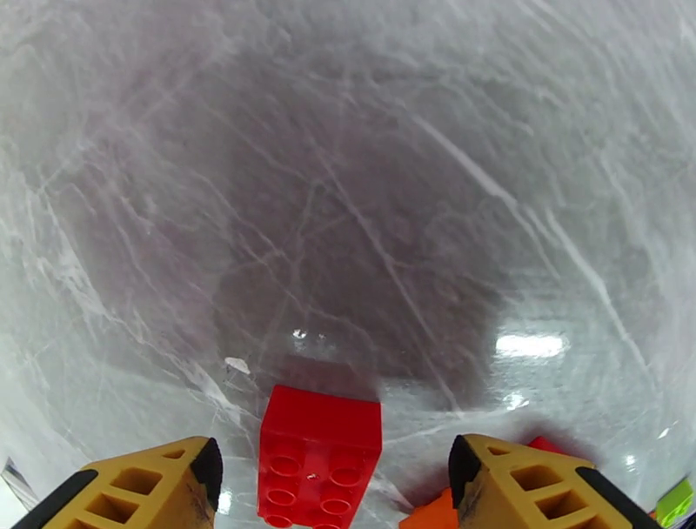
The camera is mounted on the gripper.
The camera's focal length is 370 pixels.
| measured depth of the spot at pixel 484,325 | 0.091m |
| the spot at pixel 279,47 to the spot at pixel 484,325 straight line | 0.086m |
| point-to-point distance the spot at pixel 50,403–the spot at pixel 228,143 | 0.152m |
| the spot at pixel 50,403 depth value | 0.122m |
